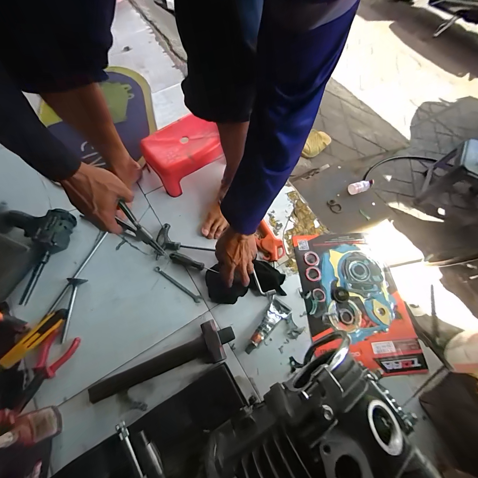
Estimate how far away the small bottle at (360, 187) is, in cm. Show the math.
Edges: (347, 191), (374, 182)
True size parallel to the image plane ≈ 10.4 cm
Apparent size = √((374 − 347)² + (191 − 182)²) = 28 px
Focal length ≈ 240 px
Distance from the camera = focal length × true size / apparent size = 240 × 10.4 / 28 = 89.1 cm
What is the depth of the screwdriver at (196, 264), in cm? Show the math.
Edges: (170, 253), (216, 273)
True size parallel to the image plane ≈ 13.0 cm
Apparent size = √((216 − 170)² + (273 − 253)²) = 50 px
Distance from the camera = focal length × true size / apparent size = 240 × 13.0 / 50 = 62.4 cm
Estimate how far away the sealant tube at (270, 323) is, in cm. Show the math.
Edges: (276, 296), (247, 353)
True size parallel to the image plane ≈ 15.0 cm
Apparent size = √((276 − 247)² + (353 − 296)²) = 64 px
Distance from the camera = focal length × true size / apparent size = 240 × 15.0 / 64 = 56.2 cm
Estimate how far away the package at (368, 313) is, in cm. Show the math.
Edges: (335, 234), (385, 375)
True size parallel to the image plane ≈ 38.0 cm
Apparent size = √((385 − 335)² + (375 − 234)²) = 150 px
Distance from the camera = focal length × true size / apparent size = 240 × 38.0 / 150 = 60.8 cm
